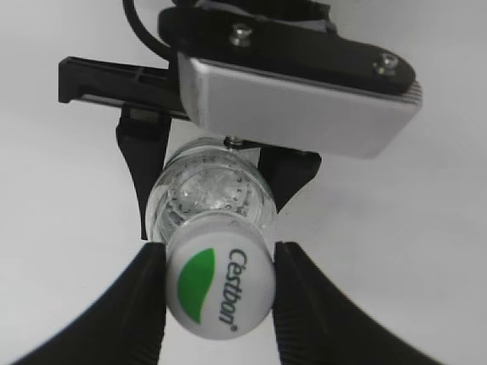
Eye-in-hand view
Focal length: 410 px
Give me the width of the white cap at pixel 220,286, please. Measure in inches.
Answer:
It measures about 1.1 inches.
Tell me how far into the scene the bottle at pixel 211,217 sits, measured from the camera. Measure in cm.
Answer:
That's 12.0 centimeters.
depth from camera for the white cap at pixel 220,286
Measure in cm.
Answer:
10.9 centimeters.
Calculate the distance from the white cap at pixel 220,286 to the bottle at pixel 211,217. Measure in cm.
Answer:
roughly 2.1 centimeters
